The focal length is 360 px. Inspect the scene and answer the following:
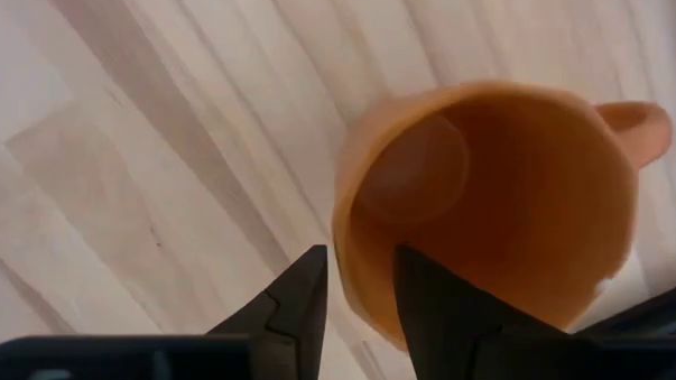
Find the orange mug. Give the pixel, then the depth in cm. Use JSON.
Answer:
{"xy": [502, 194], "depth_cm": 16.3}

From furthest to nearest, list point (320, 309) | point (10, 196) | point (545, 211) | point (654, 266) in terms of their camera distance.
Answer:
point (654, 266) > point (10, 196) > point (545, 211) > point (320, 309)

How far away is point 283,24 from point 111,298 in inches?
7.28

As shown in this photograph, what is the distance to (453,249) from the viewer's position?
0.17 m

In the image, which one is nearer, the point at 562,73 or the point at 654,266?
the point at 562,73

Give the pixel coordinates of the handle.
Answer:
(637, 121)

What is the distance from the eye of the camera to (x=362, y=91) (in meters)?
0.19

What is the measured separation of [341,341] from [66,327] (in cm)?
16.9

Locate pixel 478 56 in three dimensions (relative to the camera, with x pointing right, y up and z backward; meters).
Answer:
(0.073, 0.070, -0.191)

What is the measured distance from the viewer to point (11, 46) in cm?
17.2

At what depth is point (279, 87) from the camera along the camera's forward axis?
188 millimetres

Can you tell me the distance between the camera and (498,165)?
0.17 m

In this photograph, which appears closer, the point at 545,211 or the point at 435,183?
the point at 545,211

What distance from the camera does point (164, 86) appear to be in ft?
0.60

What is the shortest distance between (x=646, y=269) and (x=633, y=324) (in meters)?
0.04

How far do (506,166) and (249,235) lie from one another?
13.8 centimetres

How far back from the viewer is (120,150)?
18.9cm

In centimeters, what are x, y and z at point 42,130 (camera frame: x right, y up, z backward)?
(-15.3, 3.1, -18.3)

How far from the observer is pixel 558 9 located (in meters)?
0.19
